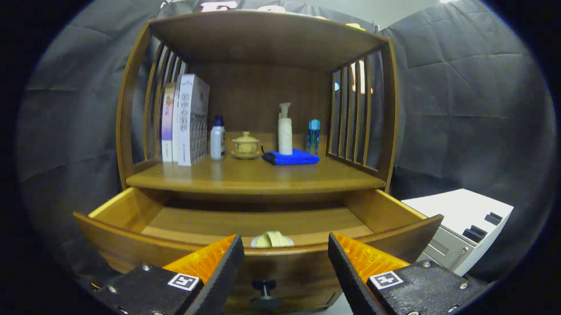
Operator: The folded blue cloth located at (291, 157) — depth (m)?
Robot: 0.495 m
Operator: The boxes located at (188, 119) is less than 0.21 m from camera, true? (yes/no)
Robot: no
